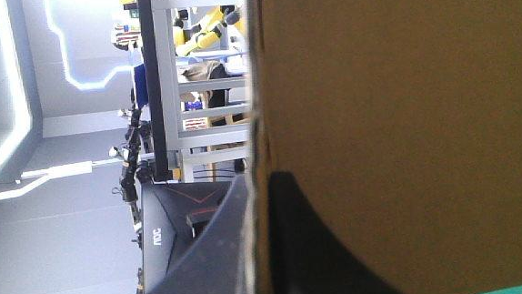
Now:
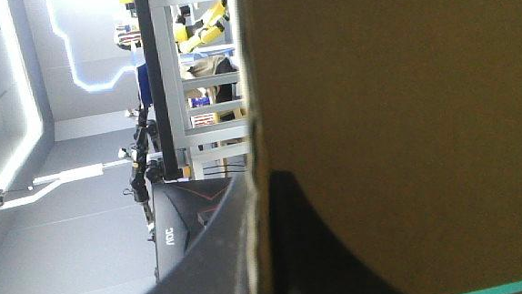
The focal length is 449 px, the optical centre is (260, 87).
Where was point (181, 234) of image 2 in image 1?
[169, 235]
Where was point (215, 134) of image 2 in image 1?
[206, 138]
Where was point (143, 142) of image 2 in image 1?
[135, 142]
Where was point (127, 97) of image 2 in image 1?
[119, 98]
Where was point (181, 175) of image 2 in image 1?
[171, 176]
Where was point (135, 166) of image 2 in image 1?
[126, 165]
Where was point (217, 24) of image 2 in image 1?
[215, 29]
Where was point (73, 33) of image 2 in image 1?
[68, 29]
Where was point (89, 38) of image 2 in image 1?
[84, 36]
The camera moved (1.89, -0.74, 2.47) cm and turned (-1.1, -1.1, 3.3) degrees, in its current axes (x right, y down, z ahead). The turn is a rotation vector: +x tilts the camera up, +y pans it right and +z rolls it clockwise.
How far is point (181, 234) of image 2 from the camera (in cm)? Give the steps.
Match in image 1: (169, 235)
Lens distortion: small
Corrected for the turn = (169, 235) rotated by (1.1, 1.1, -3.3) degrees = (187, 230)
Disparity in x = 187 − 181 = 6 px, too small to triangulate
Estimated depth ≈ 174.2 cm
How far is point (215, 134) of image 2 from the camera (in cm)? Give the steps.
Match in image 1: (206, 138)
Lens distortion: small
Corrected for the turn = (206, 138) rotated by (1.1, 1.1, -3.3) degrees = (218, 132)
Disparity in x = 218 − 215 = 3 px, too small to triangulate
Estimated depth ≈ 230.6 cm
